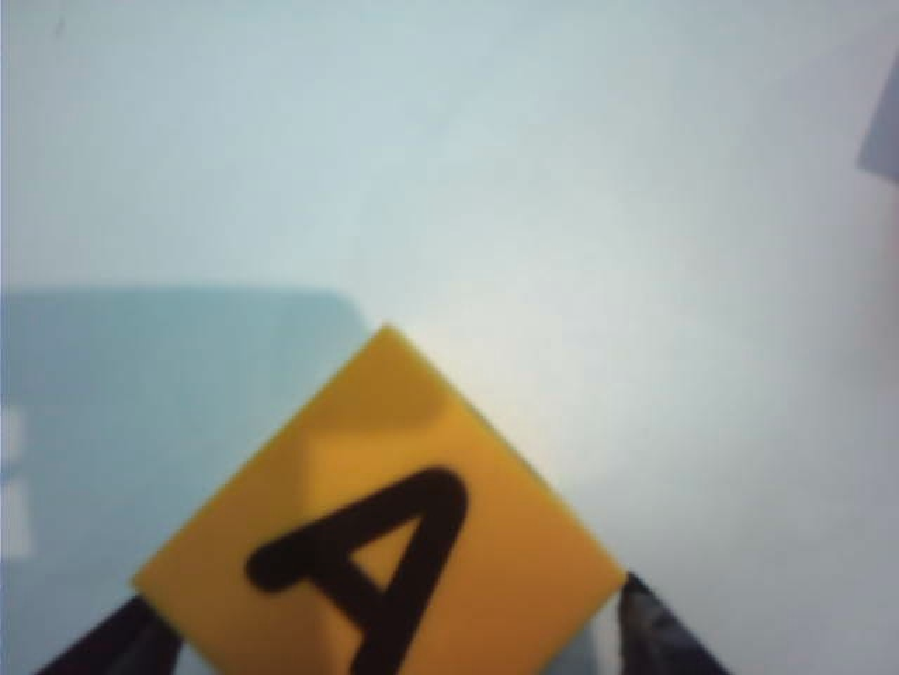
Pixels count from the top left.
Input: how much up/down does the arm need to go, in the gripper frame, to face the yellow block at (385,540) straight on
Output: Target offset 1.1 centimeters up.
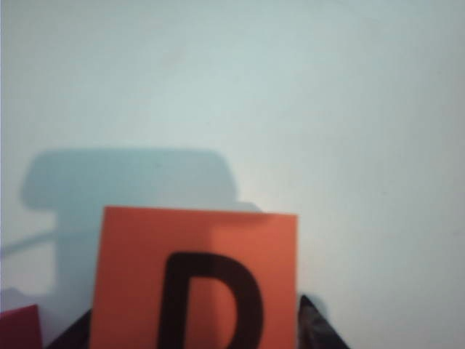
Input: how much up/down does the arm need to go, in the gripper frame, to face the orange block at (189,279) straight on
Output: Target offset 1.9 centimeters up.
